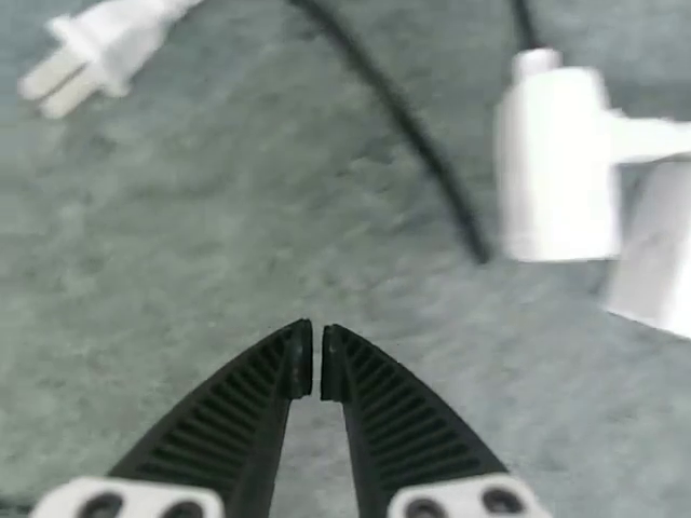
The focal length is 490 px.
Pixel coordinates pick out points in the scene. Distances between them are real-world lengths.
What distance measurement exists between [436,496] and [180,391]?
0.102 metres

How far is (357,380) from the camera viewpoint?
0.110 metres

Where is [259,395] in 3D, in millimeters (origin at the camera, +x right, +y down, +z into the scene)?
(-20, 28, 100)

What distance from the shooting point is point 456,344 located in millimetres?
159

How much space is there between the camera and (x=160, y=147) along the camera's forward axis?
141mm

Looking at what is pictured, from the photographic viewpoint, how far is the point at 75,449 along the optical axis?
0.494 feet

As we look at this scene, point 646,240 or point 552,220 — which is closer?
point 552,220

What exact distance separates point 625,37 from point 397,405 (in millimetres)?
134

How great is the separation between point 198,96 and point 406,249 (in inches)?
3.01

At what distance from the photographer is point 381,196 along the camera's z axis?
0.492ft

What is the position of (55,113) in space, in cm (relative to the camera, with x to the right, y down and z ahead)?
(-8.3, -4.0, 13.5)

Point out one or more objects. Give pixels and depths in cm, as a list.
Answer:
- plug (97, 55): 11.9 cm
- socket (556, 163): 12.4 cm

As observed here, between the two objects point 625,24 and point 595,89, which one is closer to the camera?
point 595,89

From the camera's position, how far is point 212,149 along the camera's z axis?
143 millimetres

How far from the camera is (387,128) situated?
0.483ft

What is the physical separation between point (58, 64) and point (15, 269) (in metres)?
0.061

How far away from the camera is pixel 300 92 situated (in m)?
0.143
